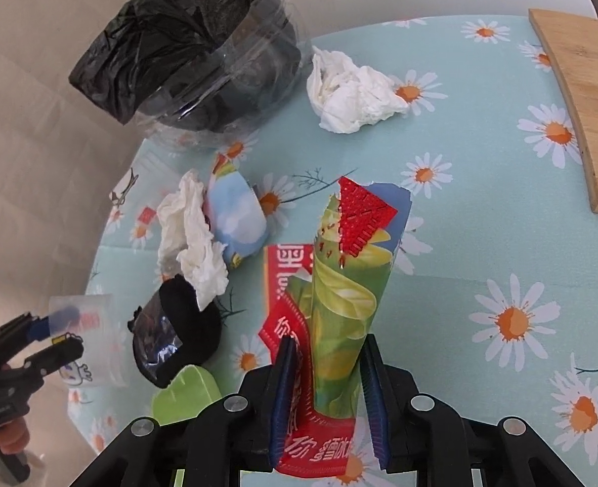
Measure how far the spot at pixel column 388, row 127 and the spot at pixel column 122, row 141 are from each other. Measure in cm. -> around 66.8 cm
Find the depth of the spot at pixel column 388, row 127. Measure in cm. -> around 23.5 cm
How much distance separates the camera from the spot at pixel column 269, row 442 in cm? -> around 6.6 cm
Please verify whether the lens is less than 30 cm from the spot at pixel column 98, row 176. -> nope
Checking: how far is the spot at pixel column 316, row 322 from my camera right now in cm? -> around 9.7 cm
